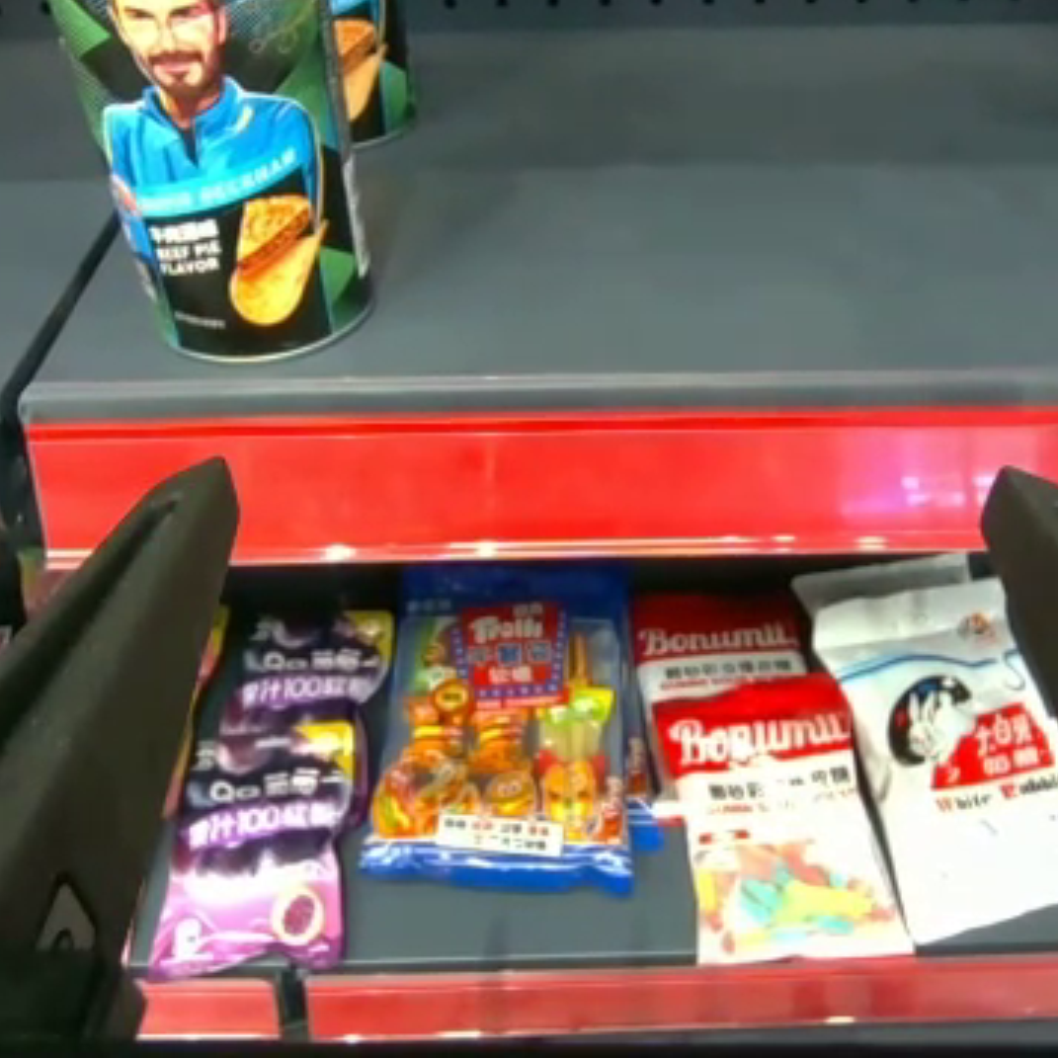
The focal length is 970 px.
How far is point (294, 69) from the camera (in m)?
0.231
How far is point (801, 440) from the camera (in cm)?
26.0
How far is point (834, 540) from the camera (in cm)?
26.9
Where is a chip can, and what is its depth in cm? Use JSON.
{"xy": [200, 63], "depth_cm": 21.9}
